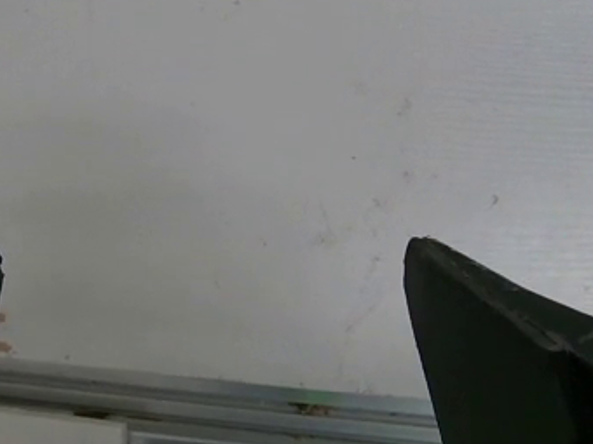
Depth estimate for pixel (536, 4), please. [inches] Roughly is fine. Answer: 12 inches.
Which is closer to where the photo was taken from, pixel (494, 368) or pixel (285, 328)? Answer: Pixel (494, 368).
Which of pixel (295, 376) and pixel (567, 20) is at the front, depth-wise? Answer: Pixel (567, 20).
